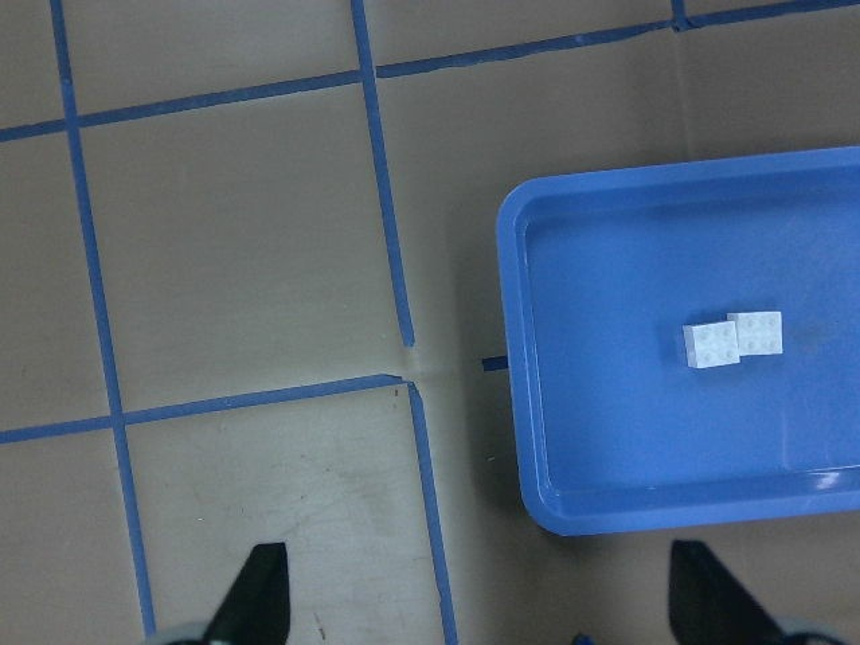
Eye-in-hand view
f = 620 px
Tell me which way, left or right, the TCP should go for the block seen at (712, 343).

Aligning the TCP with the block seen at (712, 343) requires a shift to the right.

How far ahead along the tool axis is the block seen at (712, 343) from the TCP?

To be level with the block seen at (712, 343), the gripper must still advance 311 millimetres.

